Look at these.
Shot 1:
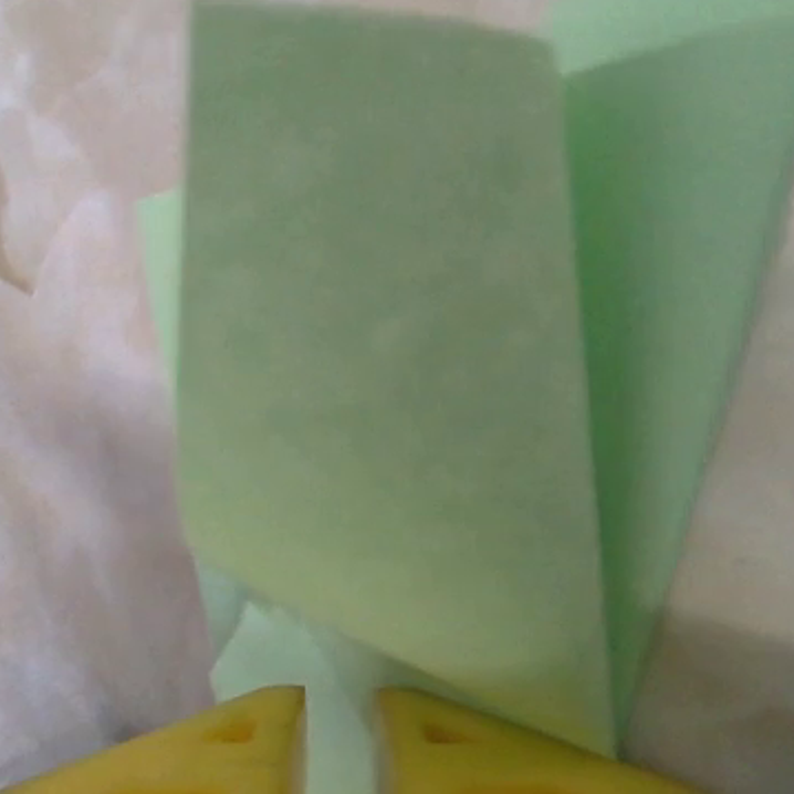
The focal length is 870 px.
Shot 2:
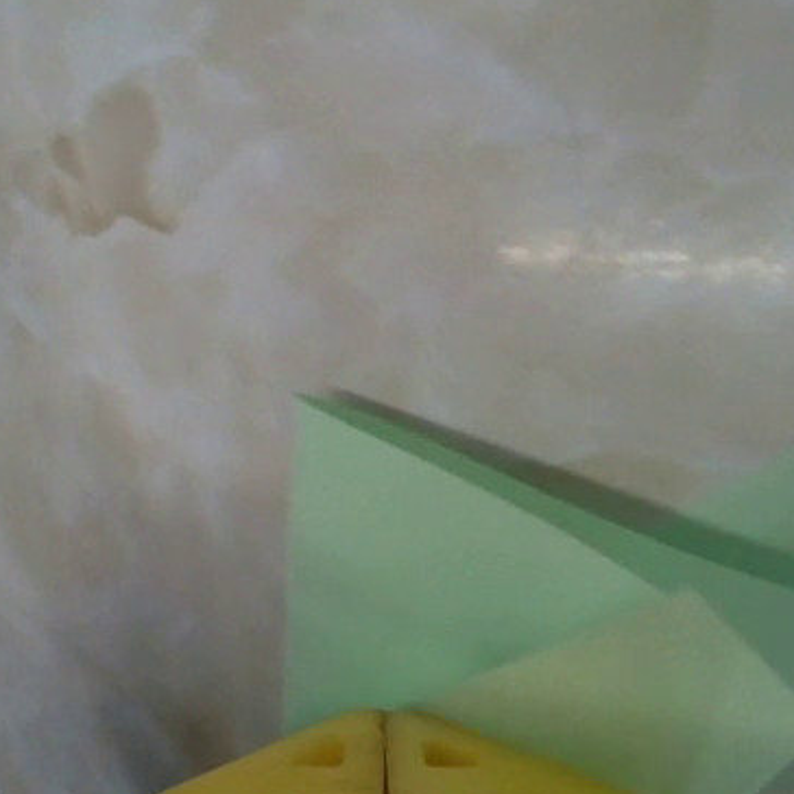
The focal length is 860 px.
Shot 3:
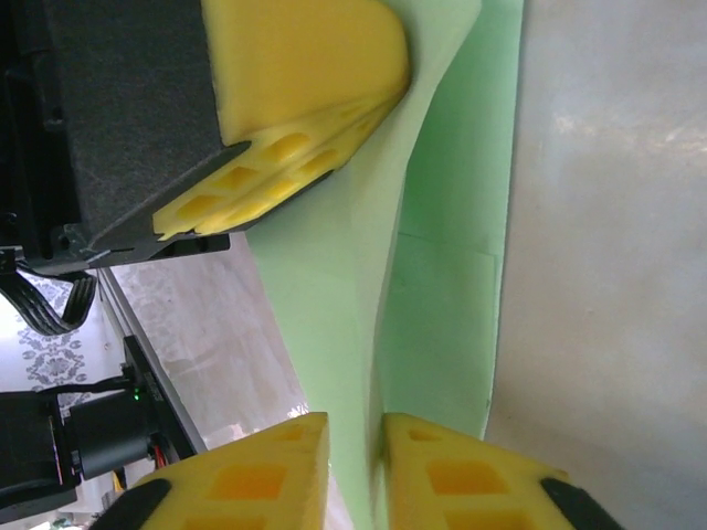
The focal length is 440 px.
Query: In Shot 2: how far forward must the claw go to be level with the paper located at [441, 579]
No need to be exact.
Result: 1 inch
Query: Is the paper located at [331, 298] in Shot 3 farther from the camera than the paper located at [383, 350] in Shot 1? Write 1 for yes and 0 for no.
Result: 1
